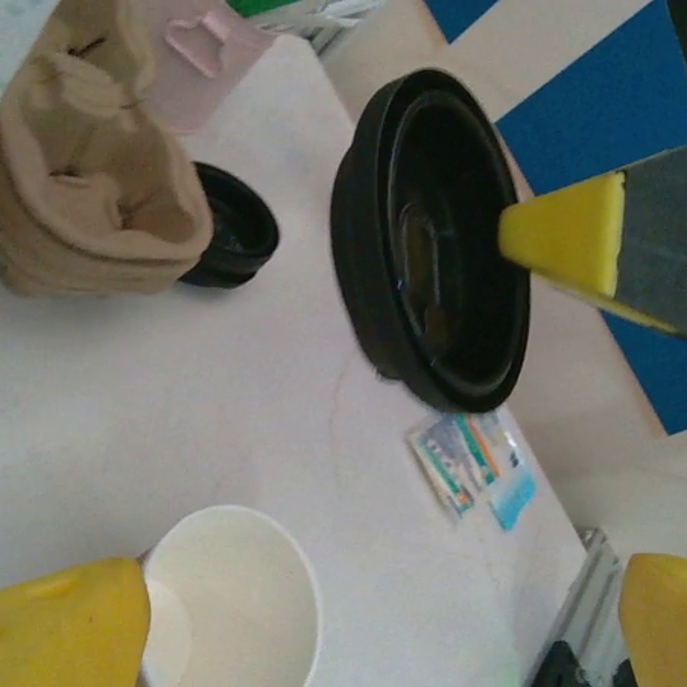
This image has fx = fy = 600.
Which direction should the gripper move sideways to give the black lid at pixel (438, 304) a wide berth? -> Left.
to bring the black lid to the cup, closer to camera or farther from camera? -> Farther.
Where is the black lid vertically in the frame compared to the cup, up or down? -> Up.
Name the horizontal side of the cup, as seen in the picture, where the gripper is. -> Right.
